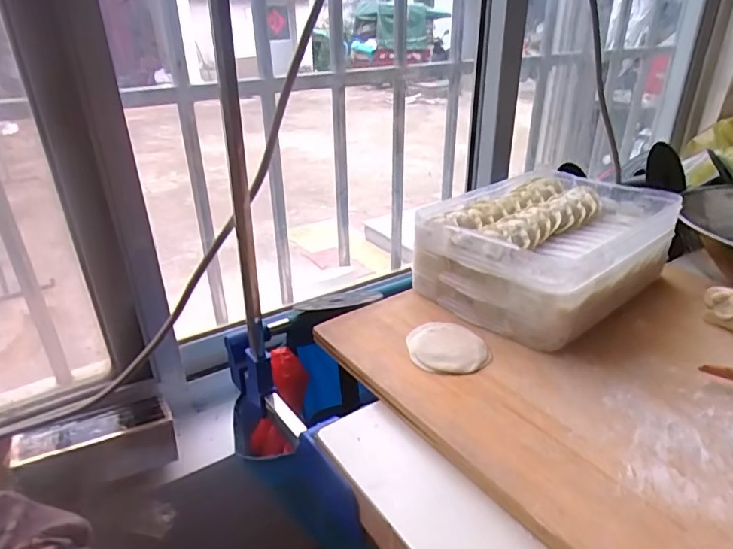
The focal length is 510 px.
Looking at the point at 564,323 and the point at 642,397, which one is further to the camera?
the point at 564,323

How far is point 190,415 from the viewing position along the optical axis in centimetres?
68.0

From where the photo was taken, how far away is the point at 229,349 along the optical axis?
1.849 ft

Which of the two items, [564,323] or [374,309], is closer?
[564,323]

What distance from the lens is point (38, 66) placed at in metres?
0.47

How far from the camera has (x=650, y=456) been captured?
0.37m

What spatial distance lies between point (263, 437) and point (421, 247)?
0.29 metres

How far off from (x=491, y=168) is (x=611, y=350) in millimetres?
465

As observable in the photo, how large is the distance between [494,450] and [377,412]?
10.9cm

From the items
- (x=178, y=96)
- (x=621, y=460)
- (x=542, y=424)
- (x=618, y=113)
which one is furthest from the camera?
(x=618, y=113)

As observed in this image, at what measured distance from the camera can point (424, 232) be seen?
0.56 m

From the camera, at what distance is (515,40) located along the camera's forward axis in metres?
0.72

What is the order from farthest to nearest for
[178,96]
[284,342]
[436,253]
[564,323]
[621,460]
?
1. [178,96]
2. [284,342]
3. [436,253]
4. [564,323]
5. [621,460]

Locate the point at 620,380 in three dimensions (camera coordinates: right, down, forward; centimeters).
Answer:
(22.5, 9.4, 44.9)

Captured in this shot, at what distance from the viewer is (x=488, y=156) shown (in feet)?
2.78

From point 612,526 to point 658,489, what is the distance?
48 mm

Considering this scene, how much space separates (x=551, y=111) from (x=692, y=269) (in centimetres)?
52.1

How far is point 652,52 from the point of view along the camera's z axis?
3.565ft

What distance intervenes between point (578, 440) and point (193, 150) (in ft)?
1.90

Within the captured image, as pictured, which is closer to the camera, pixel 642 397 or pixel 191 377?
pixel 642 397

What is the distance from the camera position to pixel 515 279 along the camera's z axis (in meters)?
0.48

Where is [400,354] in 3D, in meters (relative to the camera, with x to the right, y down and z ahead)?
(0.033, 0.077, 0.485)

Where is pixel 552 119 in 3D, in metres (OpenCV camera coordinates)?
(0.401, -0.333, 1.089)
